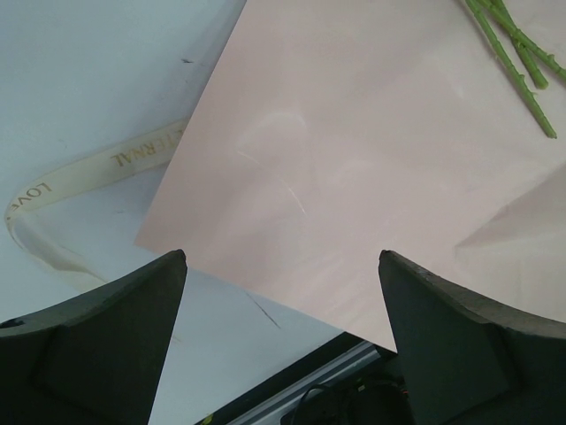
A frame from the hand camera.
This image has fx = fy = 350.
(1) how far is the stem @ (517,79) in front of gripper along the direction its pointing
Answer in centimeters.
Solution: Still 15.5 cm.
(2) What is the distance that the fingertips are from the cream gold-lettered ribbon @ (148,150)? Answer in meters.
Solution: 0.157 m.
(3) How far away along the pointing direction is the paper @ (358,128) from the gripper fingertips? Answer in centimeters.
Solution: Approx. 13.1 cm.
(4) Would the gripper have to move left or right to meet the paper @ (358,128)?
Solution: Going by the photo, right.
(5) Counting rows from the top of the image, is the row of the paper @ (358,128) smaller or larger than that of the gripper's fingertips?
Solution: The row number is smaller for the paper @ (358,128).
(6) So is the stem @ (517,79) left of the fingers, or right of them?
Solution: Should be right.
